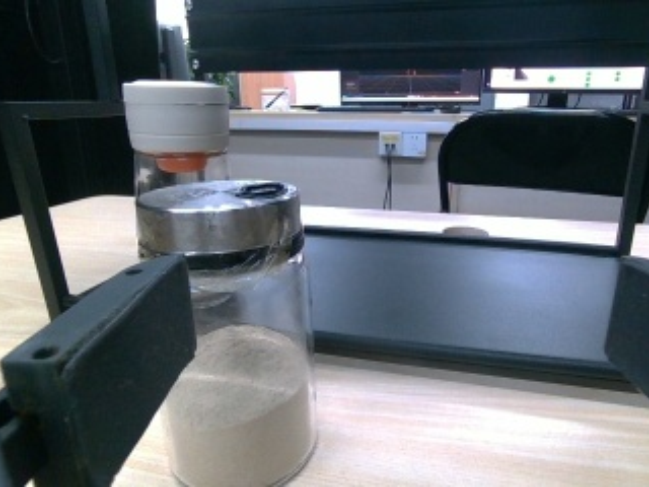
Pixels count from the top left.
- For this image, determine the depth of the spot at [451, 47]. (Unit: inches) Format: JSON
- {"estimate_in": 14.5}
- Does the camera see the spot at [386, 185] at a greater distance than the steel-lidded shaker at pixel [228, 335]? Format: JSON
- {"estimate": true}
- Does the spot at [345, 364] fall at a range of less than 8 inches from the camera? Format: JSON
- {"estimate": false}
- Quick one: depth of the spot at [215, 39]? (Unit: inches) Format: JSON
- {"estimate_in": 16.8}
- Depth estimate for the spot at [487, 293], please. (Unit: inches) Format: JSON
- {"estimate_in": 12.8}
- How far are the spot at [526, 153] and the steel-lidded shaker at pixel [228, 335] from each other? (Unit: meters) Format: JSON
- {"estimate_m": 0.964}
